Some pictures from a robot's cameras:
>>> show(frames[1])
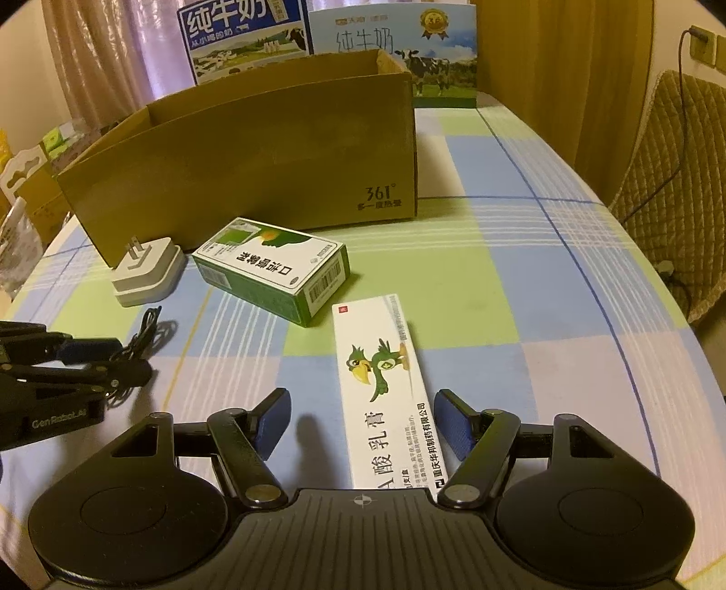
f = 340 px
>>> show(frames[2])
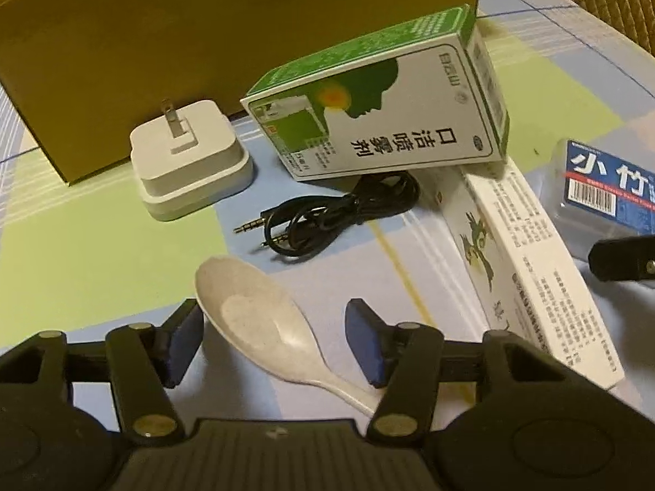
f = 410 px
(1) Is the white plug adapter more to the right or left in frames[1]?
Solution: left
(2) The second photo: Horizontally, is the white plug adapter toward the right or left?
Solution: left
